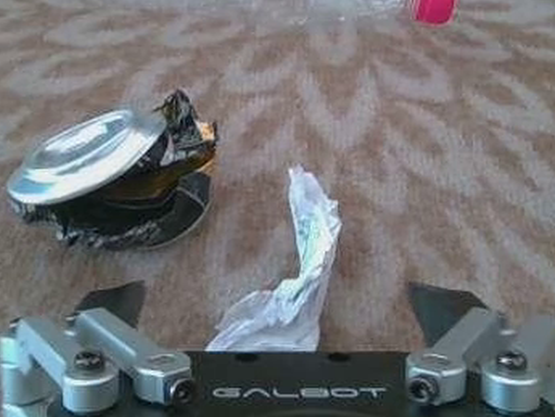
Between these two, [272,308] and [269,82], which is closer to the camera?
[272,308]

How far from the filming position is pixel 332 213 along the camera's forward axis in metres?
0.268

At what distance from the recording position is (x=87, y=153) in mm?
231

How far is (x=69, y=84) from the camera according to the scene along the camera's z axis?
32.7 cm

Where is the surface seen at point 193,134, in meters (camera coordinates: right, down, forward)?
(-0.034, -0.031, 0.256)

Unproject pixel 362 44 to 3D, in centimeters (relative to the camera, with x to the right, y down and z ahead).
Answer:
(4.9, -9.5, 36.1)

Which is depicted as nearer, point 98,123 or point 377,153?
point 98,123

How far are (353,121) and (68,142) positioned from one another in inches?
5.66

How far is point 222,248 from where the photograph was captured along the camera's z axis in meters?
0.263

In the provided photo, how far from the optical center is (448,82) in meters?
0.341

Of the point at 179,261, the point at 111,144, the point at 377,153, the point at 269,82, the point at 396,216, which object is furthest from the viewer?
the point at 269,82

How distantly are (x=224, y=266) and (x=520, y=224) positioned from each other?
0.130 meters

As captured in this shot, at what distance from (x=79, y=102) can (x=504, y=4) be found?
10.59 inches

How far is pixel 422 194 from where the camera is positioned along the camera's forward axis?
11.35 inches

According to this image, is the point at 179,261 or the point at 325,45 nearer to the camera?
the point at 179,261

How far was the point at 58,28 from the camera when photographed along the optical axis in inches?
14.13

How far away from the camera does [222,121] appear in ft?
1.028

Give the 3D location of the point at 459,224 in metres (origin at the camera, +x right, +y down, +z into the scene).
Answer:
(0.078, 0.006, 0.278)

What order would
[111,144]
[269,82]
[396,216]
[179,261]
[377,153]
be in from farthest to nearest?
[269,82]
[377,153]
[396,216]
[179,261]
[111,144]

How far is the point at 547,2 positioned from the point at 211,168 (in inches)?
10.10

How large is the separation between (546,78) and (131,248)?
0.795ft

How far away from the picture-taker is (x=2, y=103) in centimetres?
31.3

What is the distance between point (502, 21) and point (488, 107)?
3.33 inches
